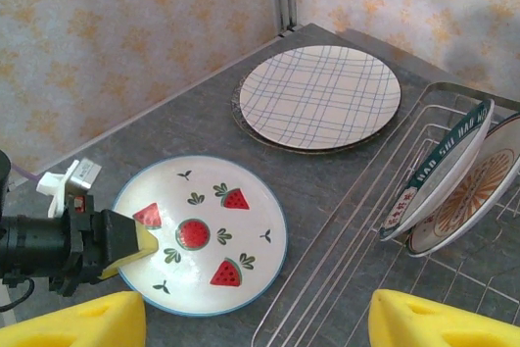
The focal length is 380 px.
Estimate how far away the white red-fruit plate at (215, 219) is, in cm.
46.8
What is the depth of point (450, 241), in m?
0.325
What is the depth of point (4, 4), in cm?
53.6
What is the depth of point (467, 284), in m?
0.419
